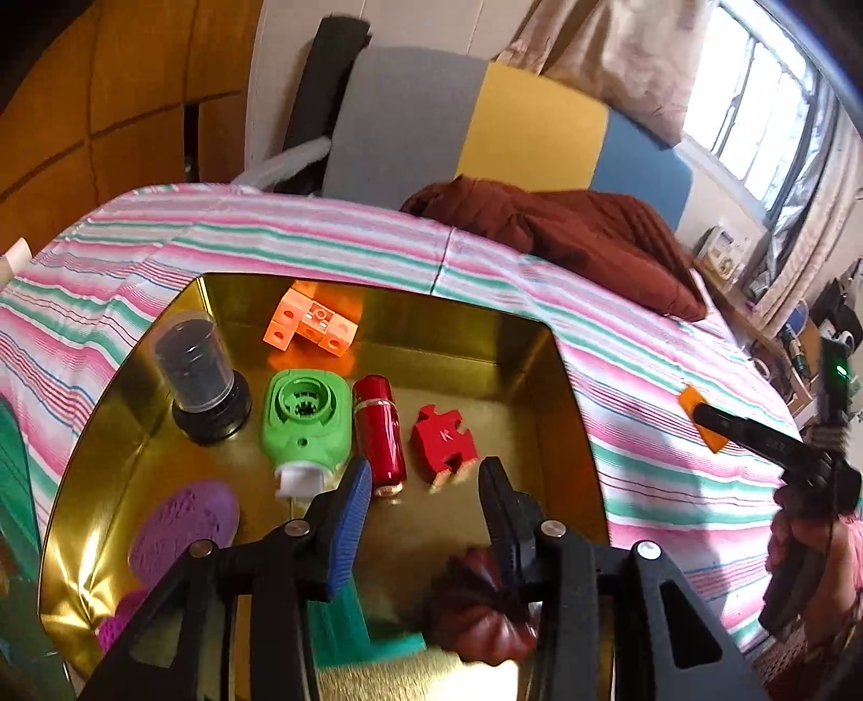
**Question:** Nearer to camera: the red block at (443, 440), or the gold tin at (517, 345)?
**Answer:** The red block.

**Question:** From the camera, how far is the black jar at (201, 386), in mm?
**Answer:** 157 millimetres.

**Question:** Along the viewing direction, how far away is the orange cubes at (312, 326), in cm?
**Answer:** 22.2 centimetres.

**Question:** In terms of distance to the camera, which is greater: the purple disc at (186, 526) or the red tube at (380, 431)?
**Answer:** The red tube.

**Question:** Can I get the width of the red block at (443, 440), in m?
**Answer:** 0.038 metres.

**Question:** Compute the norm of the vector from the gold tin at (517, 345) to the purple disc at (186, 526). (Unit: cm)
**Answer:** 24.7 centimetres.

